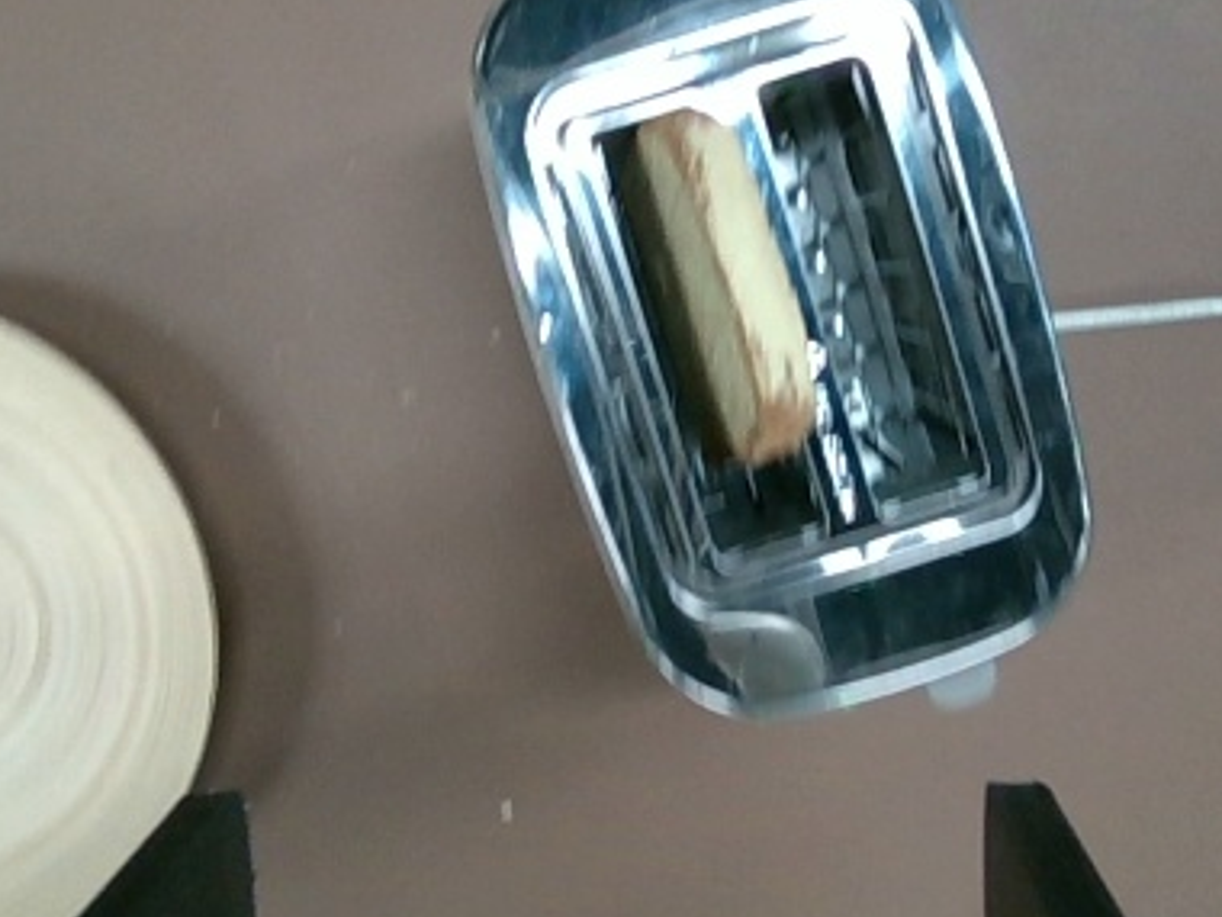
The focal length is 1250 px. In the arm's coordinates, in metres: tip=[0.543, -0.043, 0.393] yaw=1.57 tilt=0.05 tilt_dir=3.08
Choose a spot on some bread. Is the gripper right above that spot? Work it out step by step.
Bread: pixel (725, 284)
Where the gripper would land: (659, 505)
Error right in the image: about 0.020 m
Error up in the image: about 0.068 m
Image right, in the arm's axes = (cos(yaw), sin(yaw)) = (cos(1.57), sin(1.57)) = (0.001, 1.000)
Image up, in the arm's axes = (-sin(yaw), cos(yaw)) = (-1.000, 0.001)
Move = error right * image right + error up * image up = 0.020 * (0.001, 1.000) + 0.068 * (-1.000, 0.001) = (-0.068, 0.020) m
New position = tip + move = (0.543, -0.043) + (-0.068, 0.020) = (0.475, -0.023) m
Length of the move = sqrt((-0.068)^2 + 0.020^2) = 0.071 m
Lined up (within 0.02 m)? 0.071 >= 0.02, so no
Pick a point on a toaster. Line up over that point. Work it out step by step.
Toaster: pixel (876, 622)
Where the gripper would land: (659, 505)
Error right in the image: about 0.067 m
Error up in the image: about -0.039 m
Image right, in the arm's axes = (cos(yaw), sin(yaw)) = (cos(1.57), sin(1.57)) = (0.001, 1.000)
Image up, in the arm's axes = (-sin(yaw), cos(yaw)) = (-1.000, 0.001)
Move = error right * image right + error up * image up = 0.067 * (0.001, 1.000) + (-0.039) * (-1.000, 0.001) = (0.039, 0.067) m
New position = tip + move = (0.543, -0.043) + (0.039, 0.067) = (0.582, 0.024) m
Length of the move = sqrt(0.039^2 + 0.067^2) = 0.078 m
Lined up before the move (within 0.02 m)? 0.078 >= 0.02, so no
